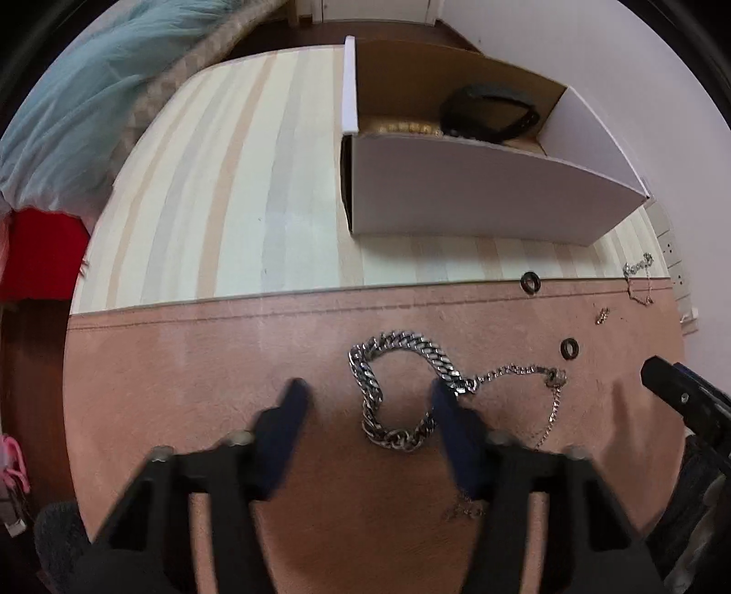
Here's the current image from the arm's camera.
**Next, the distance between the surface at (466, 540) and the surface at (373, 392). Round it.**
The distance is about 10 centimeters.

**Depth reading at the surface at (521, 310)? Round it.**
Approximately 14 centimeters.

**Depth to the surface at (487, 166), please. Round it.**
The surface at (487, 166) sits about 10 centimeters away.

